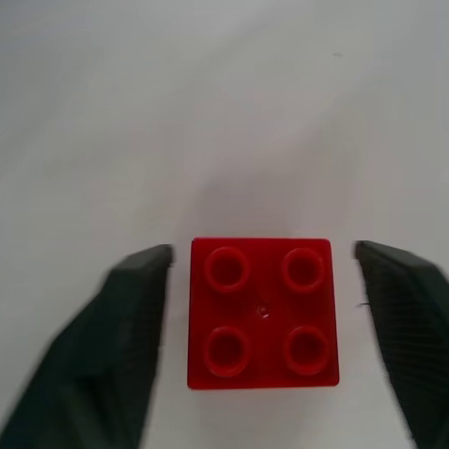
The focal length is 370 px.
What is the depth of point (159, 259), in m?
0.10
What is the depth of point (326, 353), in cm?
8.7
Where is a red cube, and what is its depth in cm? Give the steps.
Position in the image: (263, 331)
Opposite edges: (190, 313), (334, 313)
Size in the image = 334 − 190 = 144 px
Real size ≈ 3.5 cm
Distance = focal length × real size ÷ size in the image = 370 × 3.5 ÷ 144 = 9.0 cm
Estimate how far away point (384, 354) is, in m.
0.09
